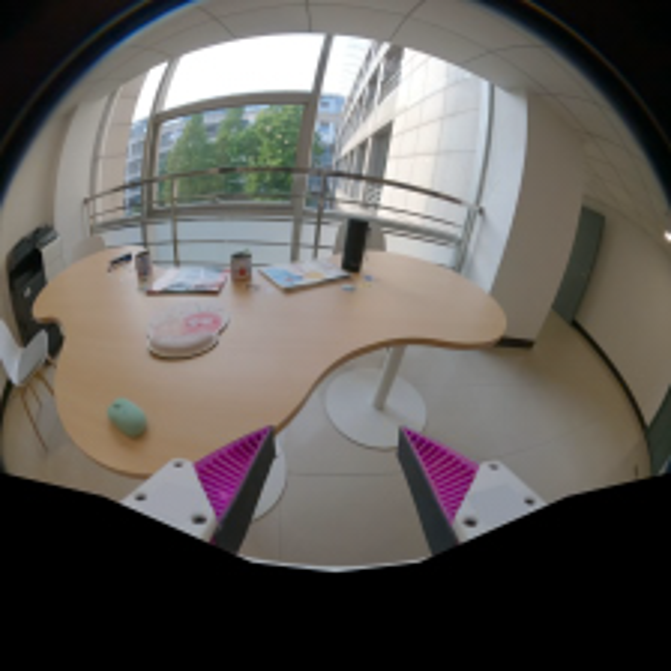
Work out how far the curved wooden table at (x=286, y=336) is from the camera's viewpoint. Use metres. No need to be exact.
0.61
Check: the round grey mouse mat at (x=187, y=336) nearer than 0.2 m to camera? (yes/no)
no
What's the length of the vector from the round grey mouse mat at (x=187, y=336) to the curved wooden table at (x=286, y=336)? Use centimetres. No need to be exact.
23
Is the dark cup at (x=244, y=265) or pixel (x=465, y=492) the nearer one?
pixel (x=465, y=492)
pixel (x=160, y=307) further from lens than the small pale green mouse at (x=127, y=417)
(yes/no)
yes
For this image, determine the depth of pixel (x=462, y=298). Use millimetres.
980
